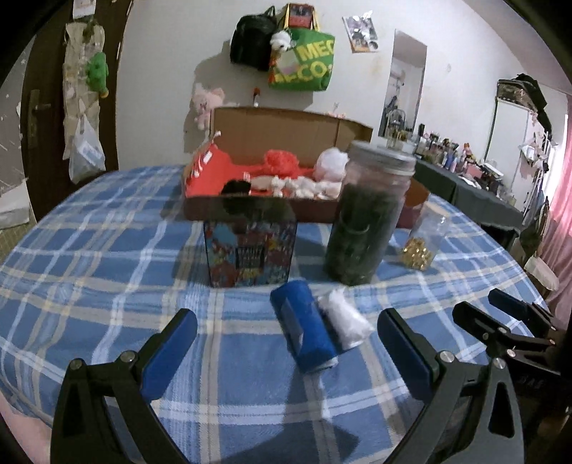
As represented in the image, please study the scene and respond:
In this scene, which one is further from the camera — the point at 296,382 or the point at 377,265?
the point at 377,265

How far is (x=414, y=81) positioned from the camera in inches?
39.34

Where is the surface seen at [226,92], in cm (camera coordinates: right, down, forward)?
(-34.8, -90.4, 100.3)

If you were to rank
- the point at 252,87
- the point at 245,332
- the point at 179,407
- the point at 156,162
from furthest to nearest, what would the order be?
the point at 156,162, the point at 252,87, the point at 245,332, the point at 179,407

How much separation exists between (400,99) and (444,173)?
63.0cm

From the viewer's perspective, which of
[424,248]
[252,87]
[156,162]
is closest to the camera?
[424,248]

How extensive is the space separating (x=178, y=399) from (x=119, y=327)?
3.01 inches

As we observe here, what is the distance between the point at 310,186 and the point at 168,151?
123.9 cm

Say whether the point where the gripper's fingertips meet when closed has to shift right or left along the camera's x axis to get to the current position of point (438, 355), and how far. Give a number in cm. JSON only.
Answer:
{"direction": "right", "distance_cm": 5.8}

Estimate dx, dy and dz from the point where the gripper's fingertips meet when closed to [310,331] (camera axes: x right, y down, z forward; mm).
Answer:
(17, 23, 12)

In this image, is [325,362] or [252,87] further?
[252,87]

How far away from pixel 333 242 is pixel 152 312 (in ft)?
0.558

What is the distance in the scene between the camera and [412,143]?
121.8 centimetres

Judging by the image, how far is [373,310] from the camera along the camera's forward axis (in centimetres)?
18.1

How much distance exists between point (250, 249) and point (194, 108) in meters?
1.292

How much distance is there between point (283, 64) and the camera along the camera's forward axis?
2.655 ft

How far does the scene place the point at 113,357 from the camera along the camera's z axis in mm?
105

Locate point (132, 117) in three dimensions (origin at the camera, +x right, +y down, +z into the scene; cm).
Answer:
(-99.3, -83.6, 95.9)

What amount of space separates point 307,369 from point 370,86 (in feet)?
5.015

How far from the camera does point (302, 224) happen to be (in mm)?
272

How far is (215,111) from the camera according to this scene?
0.387 metres

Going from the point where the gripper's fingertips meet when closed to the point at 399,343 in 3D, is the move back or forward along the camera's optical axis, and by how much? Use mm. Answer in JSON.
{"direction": "back", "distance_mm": 50}

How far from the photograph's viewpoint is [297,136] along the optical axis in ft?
1.487

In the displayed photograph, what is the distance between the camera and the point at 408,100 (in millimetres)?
1096

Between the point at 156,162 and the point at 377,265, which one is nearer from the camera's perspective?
the point at 377,265

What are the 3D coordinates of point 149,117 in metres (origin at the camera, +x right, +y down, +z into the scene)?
(-0.858, -0.815, 0.995)

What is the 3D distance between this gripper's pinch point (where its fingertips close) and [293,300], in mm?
33
